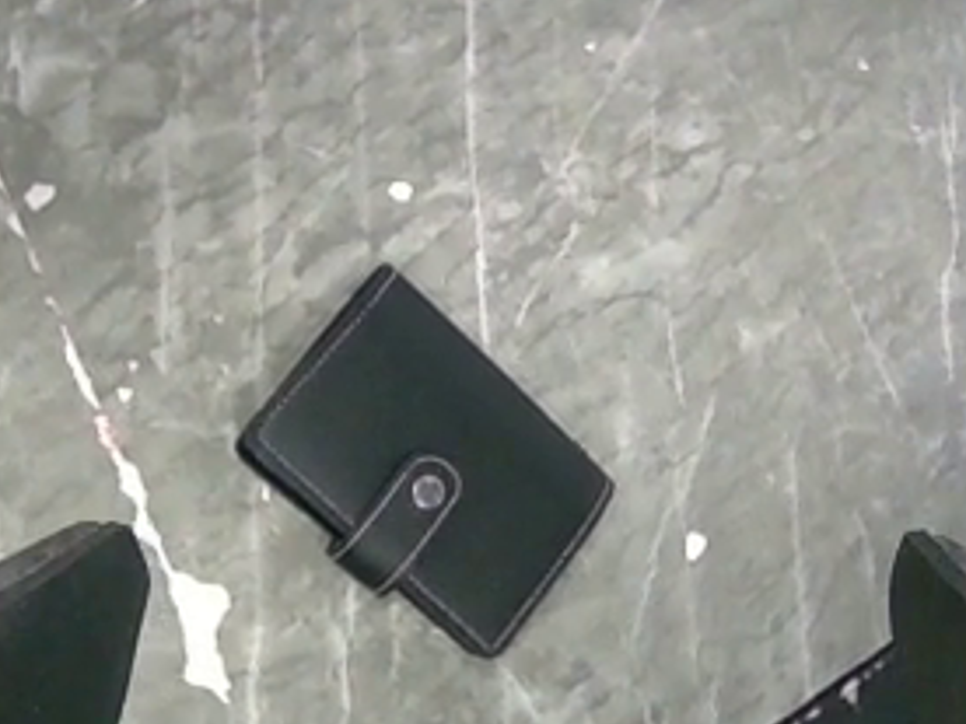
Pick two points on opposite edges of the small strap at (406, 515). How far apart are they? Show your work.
True size ≈ 4.2 cm
Endpoints: (357, 574), (450, 465)
Apparent size = √((450 − 357)² + (574 − 465)²) = 143 px
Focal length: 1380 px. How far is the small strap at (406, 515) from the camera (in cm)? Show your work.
Distance = focal length × true size / apparent size = 1380 × 4.2 / 143 = 40.5 cm
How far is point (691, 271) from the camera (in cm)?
50.3
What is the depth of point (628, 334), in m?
0.483
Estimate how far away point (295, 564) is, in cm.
40.9
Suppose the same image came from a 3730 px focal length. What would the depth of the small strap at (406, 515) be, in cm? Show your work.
Distance = focal length × true size / apparent size = 3730 × 4.2 / 143 = 109.6 cm
